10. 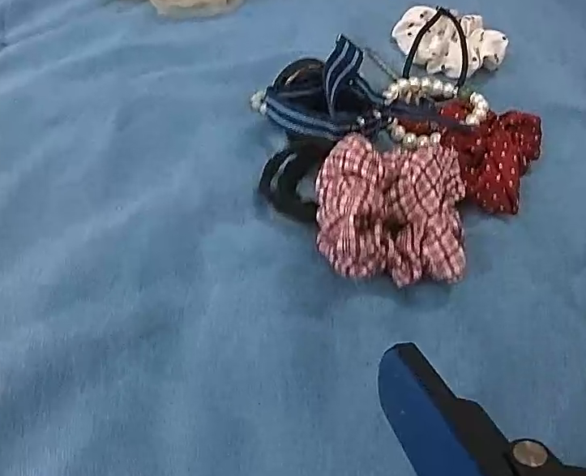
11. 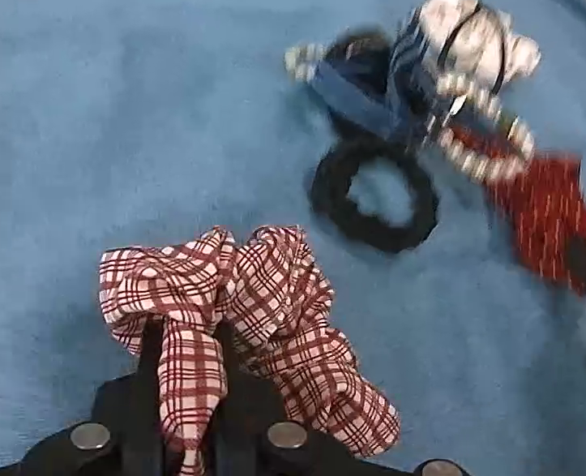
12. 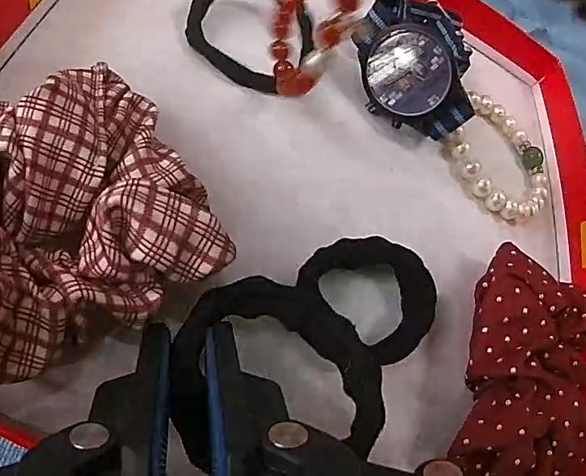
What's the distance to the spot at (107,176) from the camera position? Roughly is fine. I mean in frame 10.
10 in
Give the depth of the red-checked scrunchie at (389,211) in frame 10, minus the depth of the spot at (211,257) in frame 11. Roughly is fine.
4 in
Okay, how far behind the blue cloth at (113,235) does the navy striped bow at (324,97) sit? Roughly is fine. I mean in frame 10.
2 in
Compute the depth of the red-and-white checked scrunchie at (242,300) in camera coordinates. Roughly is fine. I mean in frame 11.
5 in
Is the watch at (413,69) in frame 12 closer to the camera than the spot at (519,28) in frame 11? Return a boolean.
true
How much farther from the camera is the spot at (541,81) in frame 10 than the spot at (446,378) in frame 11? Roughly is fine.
7 in
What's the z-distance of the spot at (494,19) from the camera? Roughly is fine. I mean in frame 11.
12 in
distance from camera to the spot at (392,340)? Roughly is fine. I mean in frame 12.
6 in
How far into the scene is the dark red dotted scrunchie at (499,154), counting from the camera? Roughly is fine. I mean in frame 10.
11 in
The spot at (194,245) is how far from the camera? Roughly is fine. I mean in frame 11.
5 in
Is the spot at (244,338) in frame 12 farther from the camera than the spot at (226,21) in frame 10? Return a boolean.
false
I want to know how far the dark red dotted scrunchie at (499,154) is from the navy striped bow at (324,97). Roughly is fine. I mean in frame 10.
4 in
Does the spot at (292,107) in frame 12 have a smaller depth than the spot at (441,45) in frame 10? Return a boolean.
true
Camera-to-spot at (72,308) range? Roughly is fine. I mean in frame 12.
4 in
